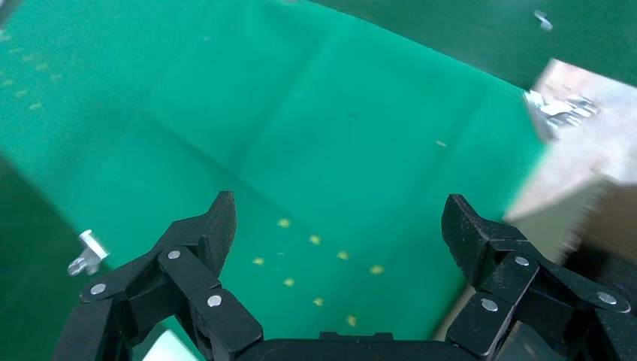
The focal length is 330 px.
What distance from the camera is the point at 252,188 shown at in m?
0.537

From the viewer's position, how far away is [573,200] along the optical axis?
1.329ft

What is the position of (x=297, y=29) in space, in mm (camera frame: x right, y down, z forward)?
(-40, -270, 572)

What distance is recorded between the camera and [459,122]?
45.8cm

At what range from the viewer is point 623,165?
0.401 m

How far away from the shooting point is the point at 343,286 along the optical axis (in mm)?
466

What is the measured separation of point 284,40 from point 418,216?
380mm

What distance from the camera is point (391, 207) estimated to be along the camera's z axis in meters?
0.465

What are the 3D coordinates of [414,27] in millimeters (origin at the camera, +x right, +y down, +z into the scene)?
(146, -245, 510)

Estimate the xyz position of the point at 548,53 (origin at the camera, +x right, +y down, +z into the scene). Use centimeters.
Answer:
(31.3, -17.9, 44.5)

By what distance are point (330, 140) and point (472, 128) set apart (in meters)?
0.204

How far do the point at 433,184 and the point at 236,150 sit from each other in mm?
327

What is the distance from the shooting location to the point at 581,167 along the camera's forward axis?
1.357 feet

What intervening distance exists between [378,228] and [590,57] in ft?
1.178

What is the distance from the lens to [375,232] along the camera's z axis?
46.7 centimetres

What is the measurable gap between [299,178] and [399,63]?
0.233 metres

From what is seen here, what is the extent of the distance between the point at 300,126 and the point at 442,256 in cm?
28.7

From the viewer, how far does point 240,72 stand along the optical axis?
58.8 centimetres
